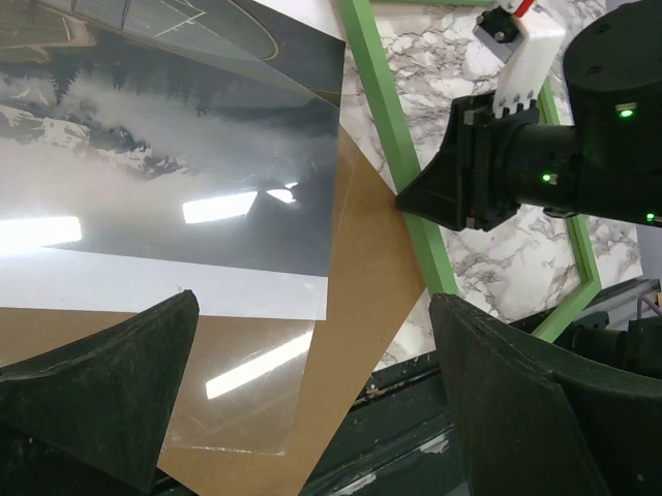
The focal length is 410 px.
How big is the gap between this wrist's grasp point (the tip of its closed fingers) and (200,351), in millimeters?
180

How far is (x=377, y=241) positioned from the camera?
0.390 m

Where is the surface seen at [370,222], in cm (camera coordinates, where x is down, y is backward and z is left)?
(-2.9, -38.7, -3.5)

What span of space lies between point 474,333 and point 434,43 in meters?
0.449

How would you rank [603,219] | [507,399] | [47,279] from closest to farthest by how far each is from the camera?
[507,399], [47,279], [603,219]

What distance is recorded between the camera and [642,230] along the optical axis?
730mm

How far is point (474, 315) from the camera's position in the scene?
116mm

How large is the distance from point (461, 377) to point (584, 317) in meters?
0.581

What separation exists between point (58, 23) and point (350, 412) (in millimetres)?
369

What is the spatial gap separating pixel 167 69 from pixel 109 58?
3.7 centimetres

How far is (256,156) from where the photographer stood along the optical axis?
0.329 m

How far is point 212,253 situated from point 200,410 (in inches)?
4.50

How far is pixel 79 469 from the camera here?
0.078 meters

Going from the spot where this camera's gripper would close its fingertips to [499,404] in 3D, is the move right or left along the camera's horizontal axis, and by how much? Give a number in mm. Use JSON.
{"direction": "right", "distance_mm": 44}

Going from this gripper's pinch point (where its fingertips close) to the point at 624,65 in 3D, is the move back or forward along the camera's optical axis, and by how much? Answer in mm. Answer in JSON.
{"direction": "forward", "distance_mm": 25}

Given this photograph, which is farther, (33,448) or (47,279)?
(47,279)

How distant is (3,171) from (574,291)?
65.8 centimetres

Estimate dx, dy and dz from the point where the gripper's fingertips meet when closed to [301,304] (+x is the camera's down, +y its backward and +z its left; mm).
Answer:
(25, -193, 21)

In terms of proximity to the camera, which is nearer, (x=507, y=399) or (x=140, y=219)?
(x=507, y=399)

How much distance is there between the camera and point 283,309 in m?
0.333

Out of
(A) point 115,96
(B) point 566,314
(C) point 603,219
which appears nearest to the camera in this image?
(A) point 115,96

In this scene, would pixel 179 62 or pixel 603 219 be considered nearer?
pixel 179 62

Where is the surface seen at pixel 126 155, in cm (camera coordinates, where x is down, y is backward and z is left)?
(-6.7, -27.7, 14.2)

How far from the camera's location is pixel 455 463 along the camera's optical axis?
430 mm

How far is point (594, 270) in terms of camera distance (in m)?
0.597

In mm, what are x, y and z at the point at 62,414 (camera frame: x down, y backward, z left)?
(30, -73, 50)

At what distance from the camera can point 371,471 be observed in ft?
1.219
